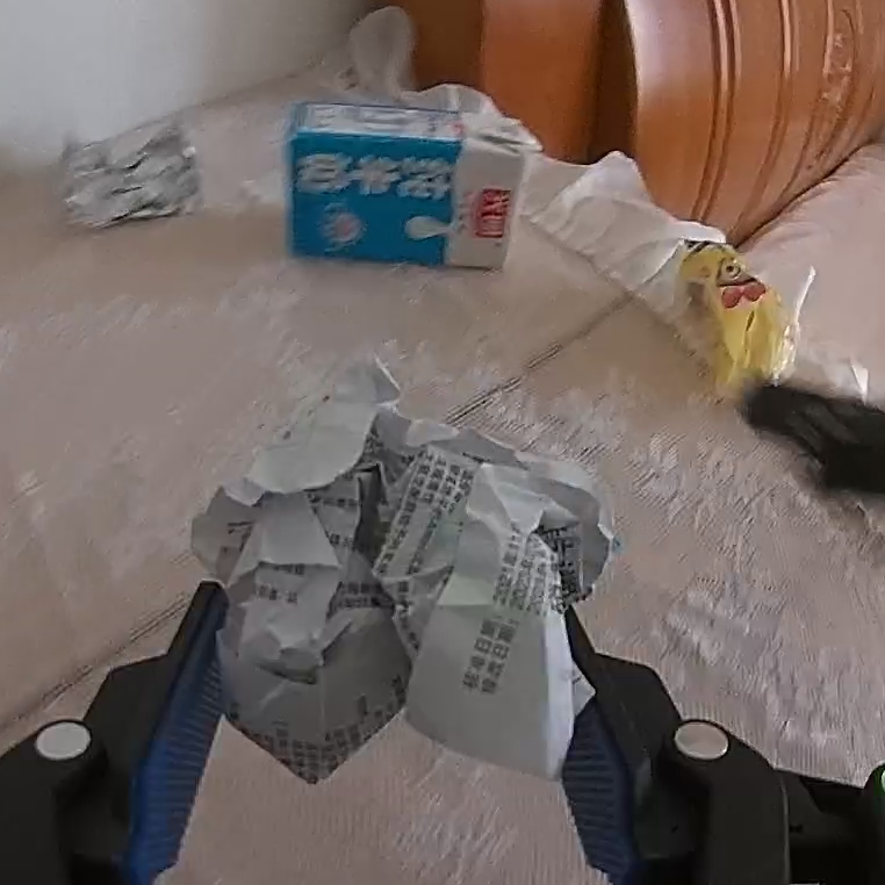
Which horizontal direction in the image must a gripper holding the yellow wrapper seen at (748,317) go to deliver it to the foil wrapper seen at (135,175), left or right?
left

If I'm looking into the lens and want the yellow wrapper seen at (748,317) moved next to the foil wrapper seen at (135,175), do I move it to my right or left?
right

